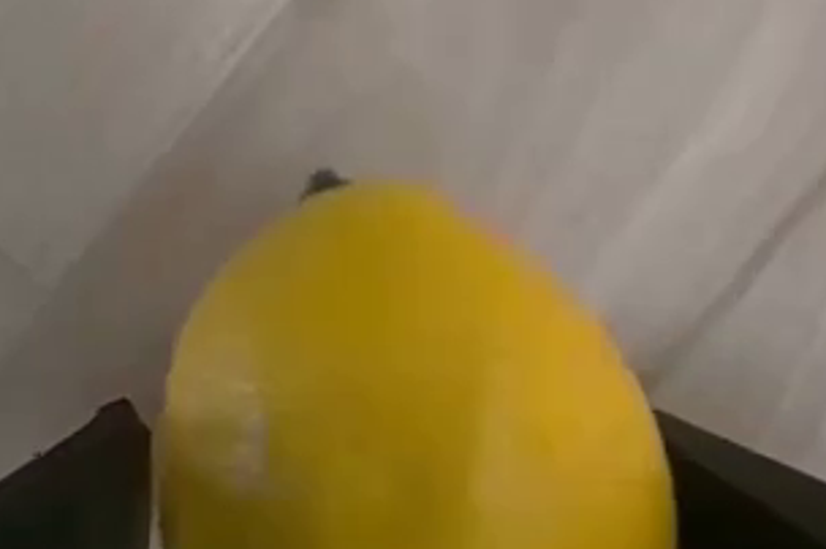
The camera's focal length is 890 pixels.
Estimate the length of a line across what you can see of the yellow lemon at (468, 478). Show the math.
Physical span ≈ 5.1 cm
Edges: (153, 478), (672, 478)
Span in the image = 672 − 153 = 519 px
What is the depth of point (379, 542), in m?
0.076
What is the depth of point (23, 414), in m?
0.112
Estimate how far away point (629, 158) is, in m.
0.110
